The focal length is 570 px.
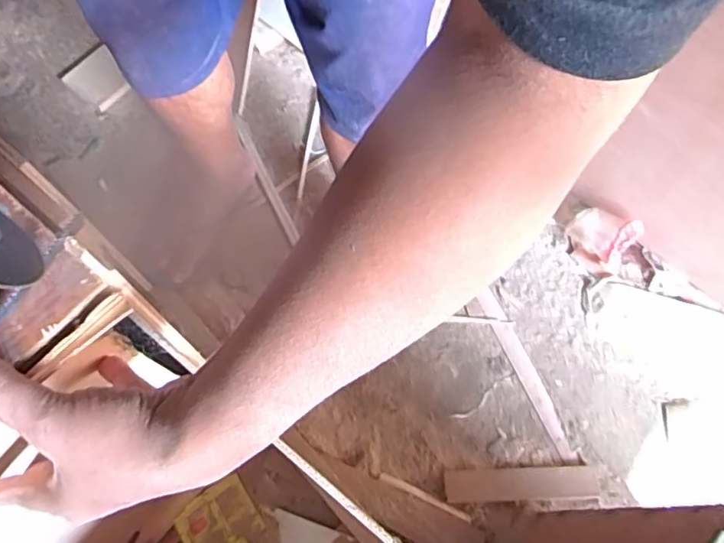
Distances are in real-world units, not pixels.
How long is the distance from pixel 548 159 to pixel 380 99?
41.3cm

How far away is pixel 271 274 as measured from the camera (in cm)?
94.1

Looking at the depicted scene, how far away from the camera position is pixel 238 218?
97.8 cm

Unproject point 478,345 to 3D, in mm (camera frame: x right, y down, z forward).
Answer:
(183, 115, 897)

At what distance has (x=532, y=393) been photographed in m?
0.86

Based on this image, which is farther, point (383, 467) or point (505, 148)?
point (383, 467)

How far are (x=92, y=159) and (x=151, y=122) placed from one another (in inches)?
4.82

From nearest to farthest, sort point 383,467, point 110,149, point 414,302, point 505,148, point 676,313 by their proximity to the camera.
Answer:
point 505,148 → point 414,302 → point 383,467 → point 676,313 → point 110,149

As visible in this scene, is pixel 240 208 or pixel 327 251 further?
pixel 240 208

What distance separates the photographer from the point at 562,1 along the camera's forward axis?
162 mm

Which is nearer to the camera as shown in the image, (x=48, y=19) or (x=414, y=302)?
(x=414, y=302)

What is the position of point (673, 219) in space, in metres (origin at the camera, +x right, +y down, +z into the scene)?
(0.469, -0.078, 0.864)

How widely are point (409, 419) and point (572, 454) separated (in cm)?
23.9

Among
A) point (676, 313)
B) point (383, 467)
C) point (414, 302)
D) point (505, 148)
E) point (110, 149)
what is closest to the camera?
point (505, 148)

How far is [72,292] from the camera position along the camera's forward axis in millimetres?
313

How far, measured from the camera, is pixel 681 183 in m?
0.83

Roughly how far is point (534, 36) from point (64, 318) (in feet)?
0.89

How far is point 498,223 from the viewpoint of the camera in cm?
20.2

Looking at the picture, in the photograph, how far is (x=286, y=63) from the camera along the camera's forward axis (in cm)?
110.2

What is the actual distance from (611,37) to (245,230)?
0.85m

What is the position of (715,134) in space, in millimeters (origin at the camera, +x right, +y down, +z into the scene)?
(475, -184, 771)

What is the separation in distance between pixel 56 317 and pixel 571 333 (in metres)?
0.77

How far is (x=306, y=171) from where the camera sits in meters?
1.01
